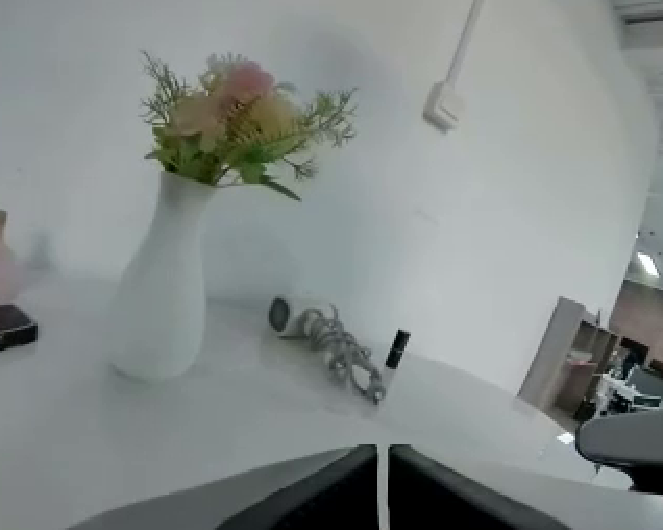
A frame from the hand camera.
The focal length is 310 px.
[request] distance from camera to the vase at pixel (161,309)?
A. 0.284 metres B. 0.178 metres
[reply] A
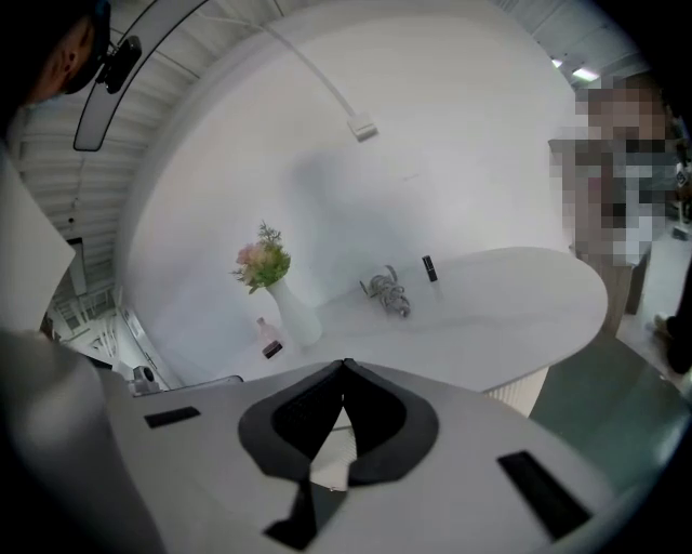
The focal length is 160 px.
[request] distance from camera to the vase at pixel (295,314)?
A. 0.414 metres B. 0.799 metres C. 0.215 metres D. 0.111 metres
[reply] A
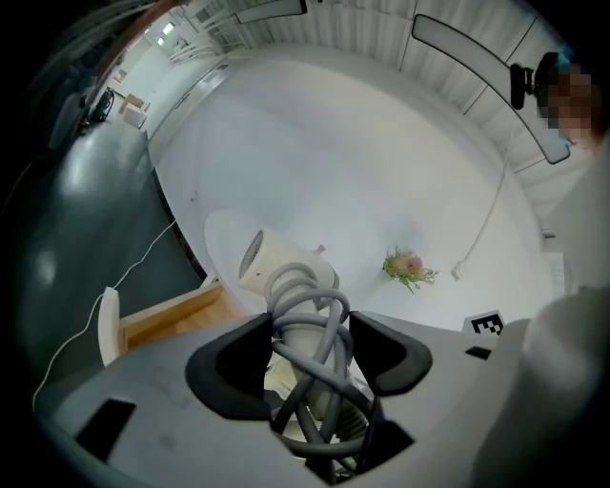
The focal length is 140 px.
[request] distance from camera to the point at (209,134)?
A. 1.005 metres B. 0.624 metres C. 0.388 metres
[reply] A
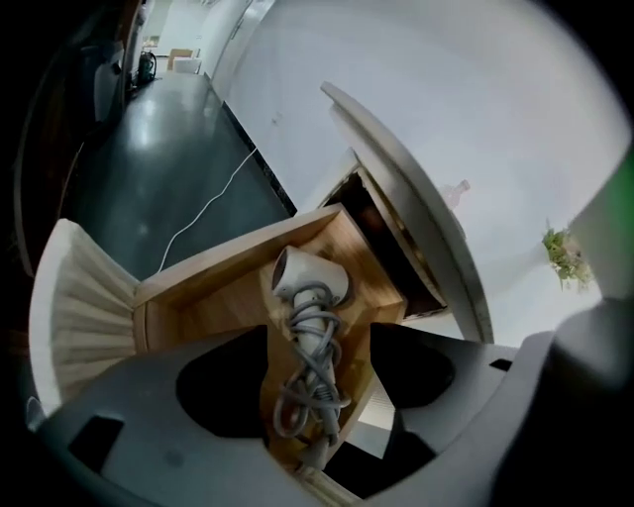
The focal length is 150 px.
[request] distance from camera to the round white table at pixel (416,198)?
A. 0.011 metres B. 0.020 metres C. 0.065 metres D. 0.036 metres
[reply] C
